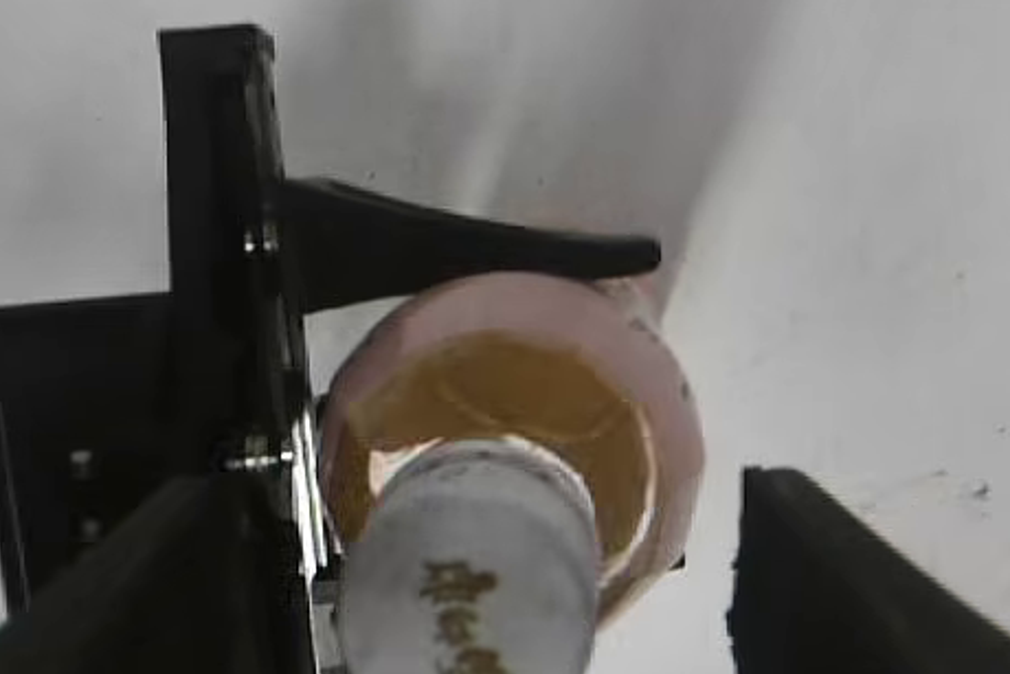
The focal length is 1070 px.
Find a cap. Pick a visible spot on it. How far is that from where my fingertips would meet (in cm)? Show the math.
Where the fingertips would meet: at (484, 552), depth ≈ 12.1 cm
Cap: at (468, 620), depth ≈ 11.4 cm
Ahead = object depth - fingertip depth = 11.4 - 12.1 = -0.7 cm
Right of the fingertips ≈ -0.2 cm
Down from the fingertips ≈ 0.6 cm
Distance = sqrt(ahead^2 + right^2 + down^2) = sqrt((-0.7)^2 + (-0.2)^2 + 0.6^2) = 0.9 cm
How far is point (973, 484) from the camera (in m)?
0.33
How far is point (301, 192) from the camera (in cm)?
19.4
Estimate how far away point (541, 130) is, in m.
0.32
